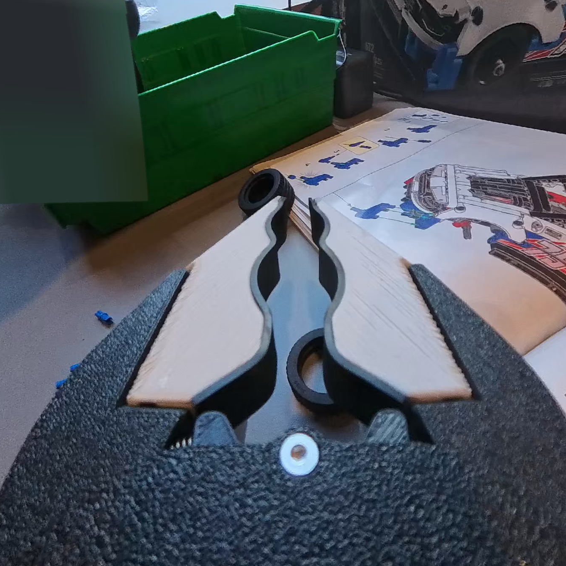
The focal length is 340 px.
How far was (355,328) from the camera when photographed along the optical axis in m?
0.079

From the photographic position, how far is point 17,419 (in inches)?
8.48

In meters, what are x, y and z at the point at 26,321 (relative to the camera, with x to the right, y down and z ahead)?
(-0.183, 0.025, 0.263)

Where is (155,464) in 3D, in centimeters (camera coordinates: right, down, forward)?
(-1.9, 2.6, 5.6)

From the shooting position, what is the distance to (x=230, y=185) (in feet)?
1.068

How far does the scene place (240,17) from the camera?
0.409 m

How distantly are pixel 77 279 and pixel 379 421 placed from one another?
28.4 centimetres

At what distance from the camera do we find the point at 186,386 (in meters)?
0.070

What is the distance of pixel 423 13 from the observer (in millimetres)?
287

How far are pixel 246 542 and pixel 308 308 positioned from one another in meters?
0.176

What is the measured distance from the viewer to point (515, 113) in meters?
0.263

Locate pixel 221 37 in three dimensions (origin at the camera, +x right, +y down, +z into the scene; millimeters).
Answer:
(-81, -324, 413)

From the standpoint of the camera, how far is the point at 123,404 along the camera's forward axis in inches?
2.67

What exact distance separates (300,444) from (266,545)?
0.047 feet

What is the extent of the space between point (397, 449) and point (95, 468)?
47mm

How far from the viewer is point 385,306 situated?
84mm
